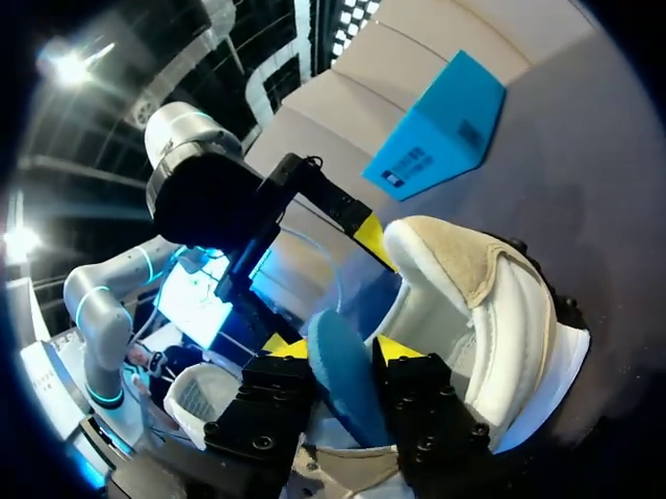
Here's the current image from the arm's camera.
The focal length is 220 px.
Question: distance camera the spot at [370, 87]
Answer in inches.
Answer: 69.0 in, roughly.

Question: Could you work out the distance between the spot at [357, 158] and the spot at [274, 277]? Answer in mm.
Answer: About 1241 mm.

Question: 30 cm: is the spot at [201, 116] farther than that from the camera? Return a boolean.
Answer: false

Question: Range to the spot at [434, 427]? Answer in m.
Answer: The camera is 0.047 m from the spot at [434, 427].

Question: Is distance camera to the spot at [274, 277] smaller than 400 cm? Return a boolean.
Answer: true

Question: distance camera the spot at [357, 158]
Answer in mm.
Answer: Close to 1688 mm.

